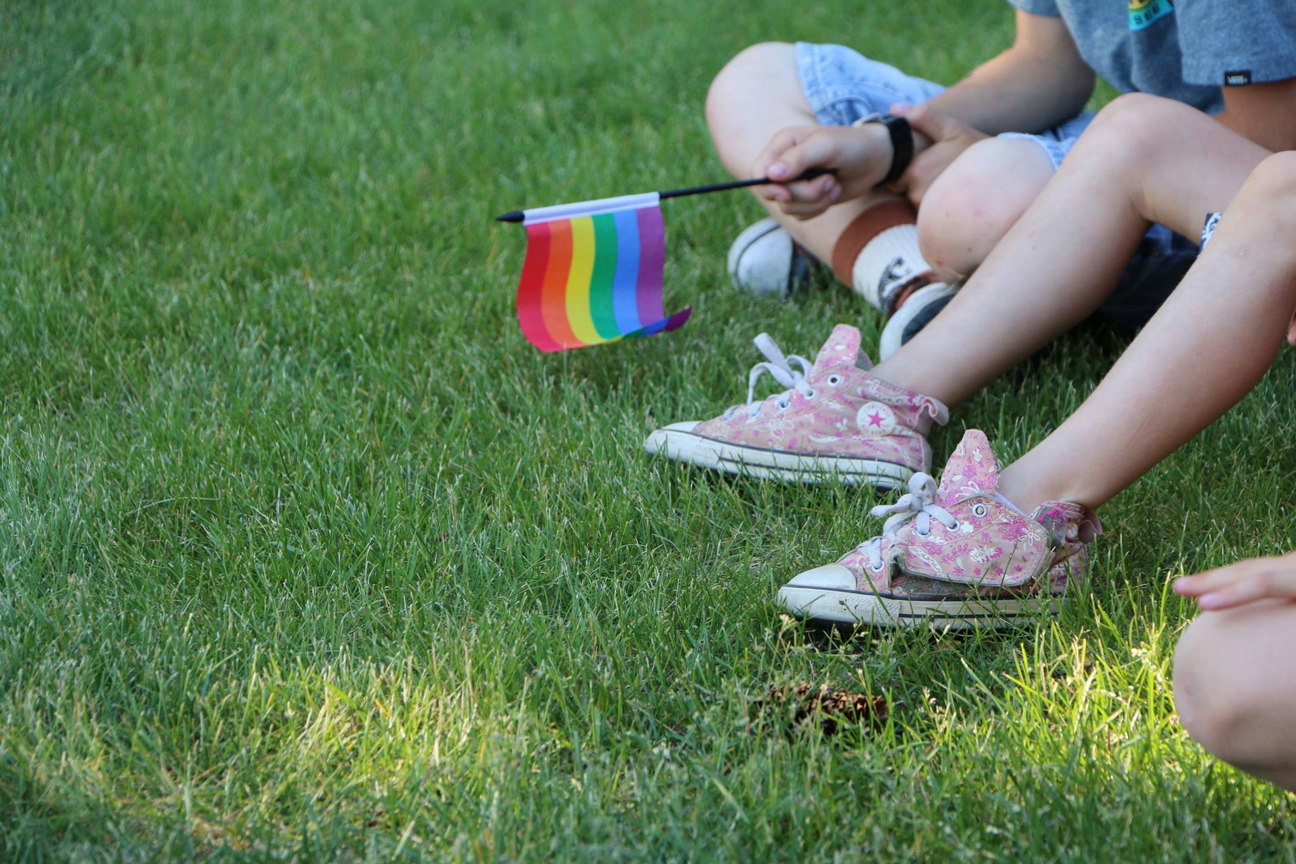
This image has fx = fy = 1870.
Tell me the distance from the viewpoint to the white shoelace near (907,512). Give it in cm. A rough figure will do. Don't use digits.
One hundred twenty-seven centimetres.
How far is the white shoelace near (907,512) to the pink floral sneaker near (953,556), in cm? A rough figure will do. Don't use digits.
Five centimetres.
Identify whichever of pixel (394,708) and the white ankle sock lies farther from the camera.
The white ankle sock.
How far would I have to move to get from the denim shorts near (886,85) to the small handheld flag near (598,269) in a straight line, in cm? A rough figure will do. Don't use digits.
Thirty-eight centimetres.
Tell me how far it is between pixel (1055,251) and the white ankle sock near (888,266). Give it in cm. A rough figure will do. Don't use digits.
Twenty-five centimetres.
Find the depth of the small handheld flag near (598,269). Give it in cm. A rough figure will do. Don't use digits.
One hundred fifty-five centimetres.
